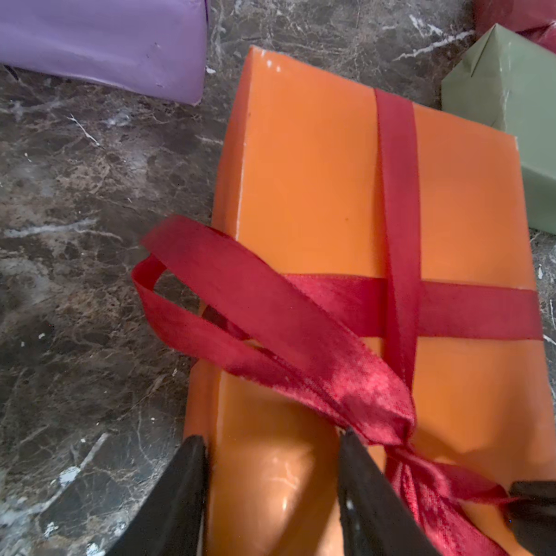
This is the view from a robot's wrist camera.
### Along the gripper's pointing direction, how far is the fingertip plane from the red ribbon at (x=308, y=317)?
1.4 cm

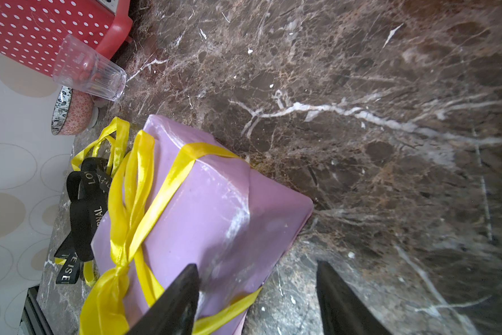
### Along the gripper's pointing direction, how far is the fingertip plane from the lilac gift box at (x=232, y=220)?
0.9 cm

